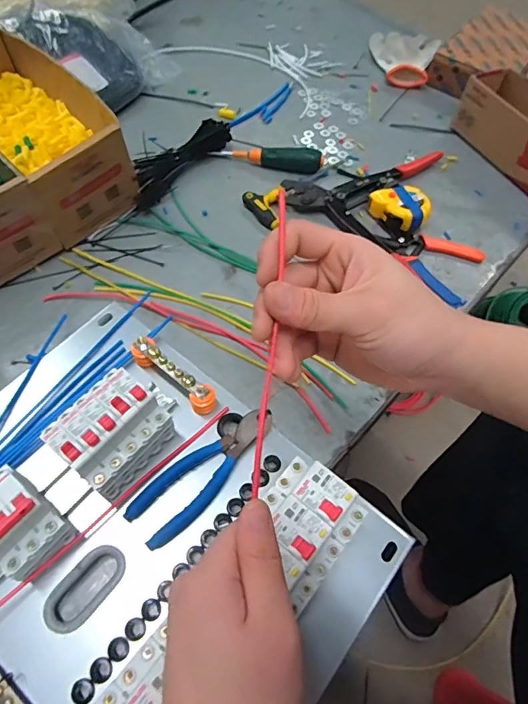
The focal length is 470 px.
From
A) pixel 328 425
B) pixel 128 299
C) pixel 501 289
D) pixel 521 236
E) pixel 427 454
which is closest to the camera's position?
pixel 328 425

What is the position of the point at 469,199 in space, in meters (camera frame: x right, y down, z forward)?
(0.307, -0.229, 0.698)

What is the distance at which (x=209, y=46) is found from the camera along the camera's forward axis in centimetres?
89.2

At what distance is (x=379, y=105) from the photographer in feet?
2.649

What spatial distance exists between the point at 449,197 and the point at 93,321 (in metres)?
0.536

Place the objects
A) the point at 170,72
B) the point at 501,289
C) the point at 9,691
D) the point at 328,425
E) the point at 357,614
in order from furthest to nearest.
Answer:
1. the point at 501,289
2. the point at 170,72
3. the point at 328,425
4. the point at 357,614
5. the point at 9,691

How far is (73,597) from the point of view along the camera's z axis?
39.4 centimetres

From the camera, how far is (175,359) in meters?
0.500

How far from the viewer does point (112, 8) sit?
0.882m

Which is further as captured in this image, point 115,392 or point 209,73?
point 209,73

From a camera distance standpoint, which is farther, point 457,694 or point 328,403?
point 457,694

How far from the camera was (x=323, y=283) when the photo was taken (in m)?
0.302

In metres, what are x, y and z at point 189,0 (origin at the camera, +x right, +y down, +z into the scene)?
(-0.155, -0.734, 0.974)

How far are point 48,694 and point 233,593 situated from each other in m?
0.233

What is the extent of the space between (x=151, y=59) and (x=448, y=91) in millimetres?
528

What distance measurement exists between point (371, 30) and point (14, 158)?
0.752 m

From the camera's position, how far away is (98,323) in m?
0.525

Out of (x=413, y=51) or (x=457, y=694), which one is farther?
(x=413, y=51)

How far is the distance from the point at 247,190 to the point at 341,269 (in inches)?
17.18

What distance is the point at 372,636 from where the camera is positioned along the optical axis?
2.495 feet

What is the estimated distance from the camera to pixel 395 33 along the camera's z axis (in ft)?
2.967

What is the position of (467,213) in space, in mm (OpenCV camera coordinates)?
(296, -201, 680)

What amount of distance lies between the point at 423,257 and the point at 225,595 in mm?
513
